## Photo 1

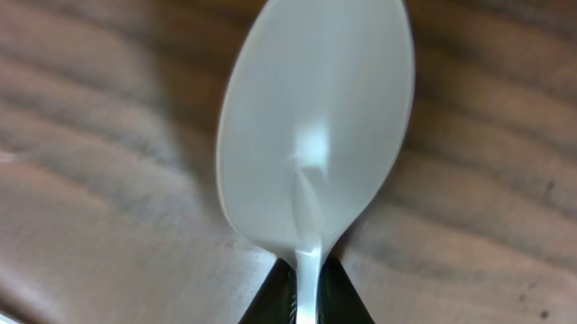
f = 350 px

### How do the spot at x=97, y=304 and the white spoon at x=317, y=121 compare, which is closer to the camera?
The white spoon at x=317, y=121

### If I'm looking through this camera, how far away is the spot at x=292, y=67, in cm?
6.4 cm

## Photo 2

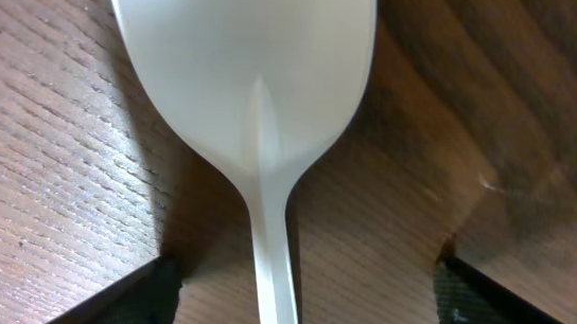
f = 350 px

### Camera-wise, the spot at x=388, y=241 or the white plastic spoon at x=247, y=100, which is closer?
The white plastic spoon at x=247, y=100

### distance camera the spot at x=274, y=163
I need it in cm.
6.8 cm

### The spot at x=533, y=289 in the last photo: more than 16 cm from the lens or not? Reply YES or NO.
NO

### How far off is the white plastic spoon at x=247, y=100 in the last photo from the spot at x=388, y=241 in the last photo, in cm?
5.5 cm

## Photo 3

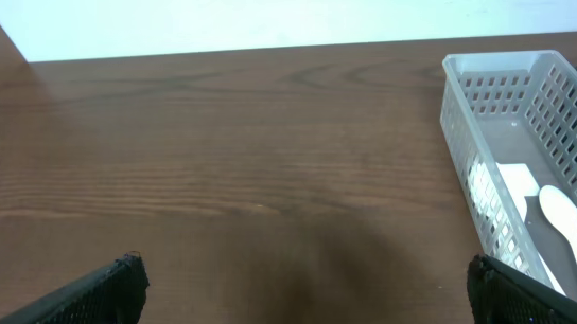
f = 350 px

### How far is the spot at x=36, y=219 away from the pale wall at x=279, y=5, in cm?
44.0 cm

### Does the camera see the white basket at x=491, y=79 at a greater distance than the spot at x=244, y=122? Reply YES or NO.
NO

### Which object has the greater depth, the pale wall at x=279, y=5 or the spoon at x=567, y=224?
The pale wall

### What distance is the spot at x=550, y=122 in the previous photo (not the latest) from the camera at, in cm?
6.9 cm

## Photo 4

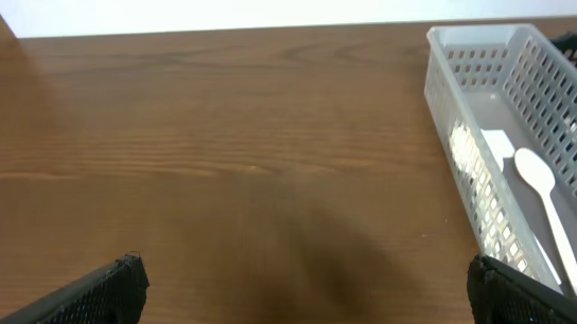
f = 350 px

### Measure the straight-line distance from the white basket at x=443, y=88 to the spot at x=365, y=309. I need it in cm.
24.1 cm

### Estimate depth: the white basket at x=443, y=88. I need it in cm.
36.3 cm

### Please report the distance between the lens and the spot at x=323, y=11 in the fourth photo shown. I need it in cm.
58.9 cm

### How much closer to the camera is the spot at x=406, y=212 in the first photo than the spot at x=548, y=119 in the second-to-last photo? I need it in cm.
27.9 cm

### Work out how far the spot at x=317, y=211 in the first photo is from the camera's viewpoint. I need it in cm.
8.1 cm

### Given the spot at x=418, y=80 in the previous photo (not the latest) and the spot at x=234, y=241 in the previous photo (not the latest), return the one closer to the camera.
The spot at x=234, y=241 in the previous photo (not the latest)

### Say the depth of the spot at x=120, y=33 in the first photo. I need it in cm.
6.5 cm

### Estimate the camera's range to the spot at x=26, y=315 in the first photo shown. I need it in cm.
11.8 cm

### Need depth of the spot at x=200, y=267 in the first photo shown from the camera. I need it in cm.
10.1 cm

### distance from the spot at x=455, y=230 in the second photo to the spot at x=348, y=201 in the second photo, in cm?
3.0 cm

